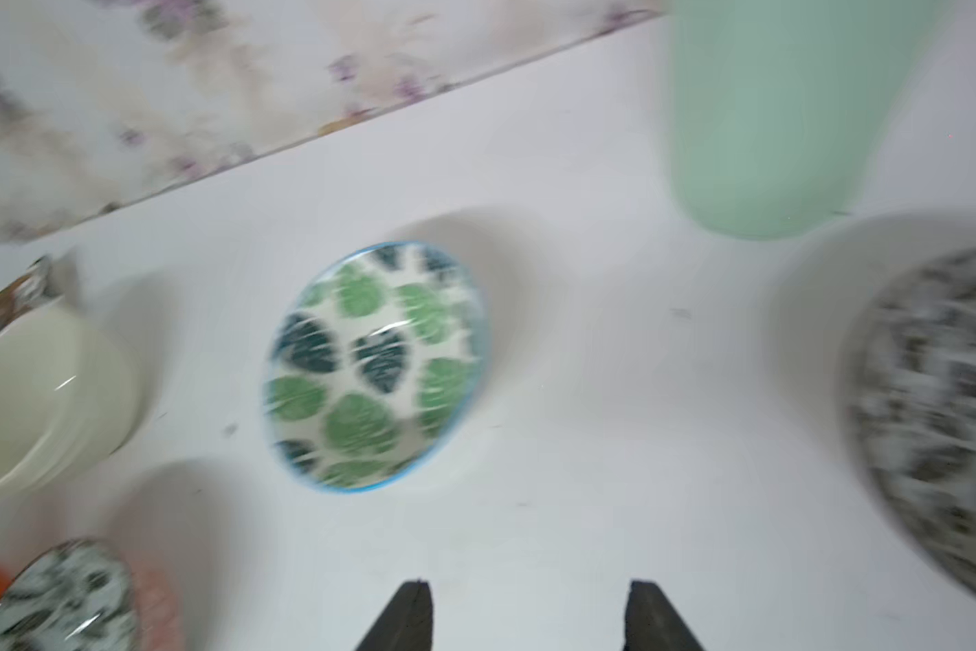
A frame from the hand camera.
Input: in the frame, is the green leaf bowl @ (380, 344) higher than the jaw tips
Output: yes
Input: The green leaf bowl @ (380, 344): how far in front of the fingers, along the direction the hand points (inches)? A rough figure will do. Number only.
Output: 7
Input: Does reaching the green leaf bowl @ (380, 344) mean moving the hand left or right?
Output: left
